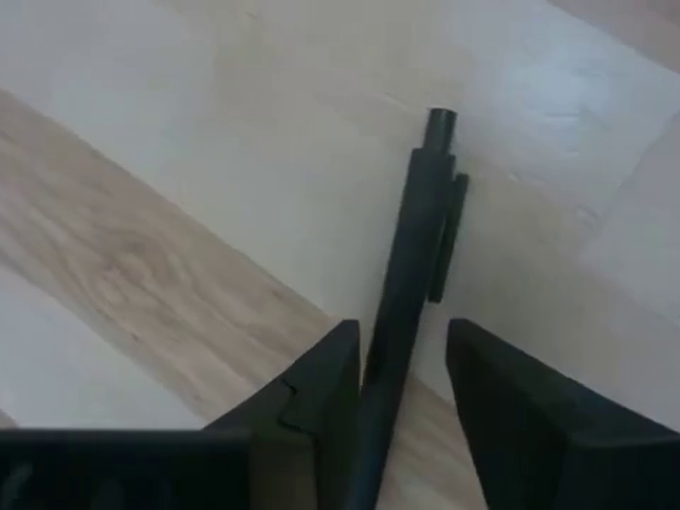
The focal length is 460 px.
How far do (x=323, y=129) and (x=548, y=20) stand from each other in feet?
0.14

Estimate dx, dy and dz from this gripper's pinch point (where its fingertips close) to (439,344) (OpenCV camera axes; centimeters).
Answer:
(0.1, -0.4, -2.8)

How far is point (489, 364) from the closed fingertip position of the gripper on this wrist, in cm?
3.4

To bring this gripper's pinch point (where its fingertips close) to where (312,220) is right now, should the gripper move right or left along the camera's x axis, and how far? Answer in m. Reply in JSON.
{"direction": "left", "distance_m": 0.022}

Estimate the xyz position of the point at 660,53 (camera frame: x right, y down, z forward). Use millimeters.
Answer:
(51, -32, 70)

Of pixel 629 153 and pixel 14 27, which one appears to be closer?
pixel 629 153

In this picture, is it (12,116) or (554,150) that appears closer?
(554,150)

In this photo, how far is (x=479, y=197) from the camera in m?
0.08

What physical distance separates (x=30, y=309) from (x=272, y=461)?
9.0 centimetres

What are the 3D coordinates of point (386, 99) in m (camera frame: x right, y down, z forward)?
(0.008, -0.027, 0.082)

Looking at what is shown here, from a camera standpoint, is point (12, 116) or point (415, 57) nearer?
point (415, 57)

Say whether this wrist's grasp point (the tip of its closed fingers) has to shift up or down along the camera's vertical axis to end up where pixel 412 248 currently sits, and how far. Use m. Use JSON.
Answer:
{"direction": "up", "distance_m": 0.021}

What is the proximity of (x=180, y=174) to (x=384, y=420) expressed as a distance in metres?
0.06

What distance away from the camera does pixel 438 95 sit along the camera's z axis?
79 millimetres

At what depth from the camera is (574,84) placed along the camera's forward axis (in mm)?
74

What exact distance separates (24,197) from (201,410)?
0.198 feet

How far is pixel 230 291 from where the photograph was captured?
0.294ft

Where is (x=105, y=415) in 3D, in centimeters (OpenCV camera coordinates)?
(-4.9, 3.4, 9.9)

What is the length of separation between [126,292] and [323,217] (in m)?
0.04

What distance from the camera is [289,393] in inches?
2.72

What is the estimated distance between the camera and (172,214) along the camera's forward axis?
9.2cm

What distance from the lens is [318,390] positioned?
2.71 inches

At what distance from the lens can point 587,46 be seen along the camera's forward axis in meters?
0.07

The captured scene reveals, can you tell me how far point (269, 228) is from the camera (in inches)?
3.45

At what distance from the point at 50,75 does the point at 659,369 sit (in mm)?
128
